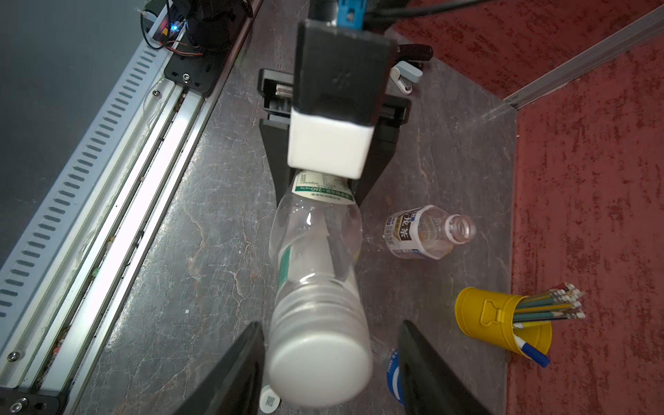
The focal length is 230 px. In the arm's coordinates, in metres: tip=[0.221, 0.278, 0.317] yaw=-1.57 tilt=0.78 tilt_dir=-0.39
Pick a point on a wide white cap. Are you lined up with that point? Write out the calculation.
Wide white cap: at (320, 359)
Spot straight below the gripper: (329, 336)
Gap right in the picture ≈ -0.008 m
Gap up in the picture ≈ -0.003 m
Picture right, in the arm's axes = (cos(yaw), sin(yaw)) = (cos(-1.57), sin(-1.57)) = (0.001, -1.000)
Picture up, in the arm's axes = (-sin(yaw), cos(yaw)) = (1.000, 0.001)
Move = gap right × picture right + gap up × picture up = -0.008 × (0.001, -1.000) + (-0.003) × (1.000, 0.001) = (-0.003, 0.008) m
Goal = tip + move = (0.221, 0.278) + (-0.003, 0.008) = (0.218, 0.286) m
Distance to move = √((-0.003)² + 0.008²) = 0.009 m
Lined up (within 0.02 m)? 0.009 < 0.02, so yes
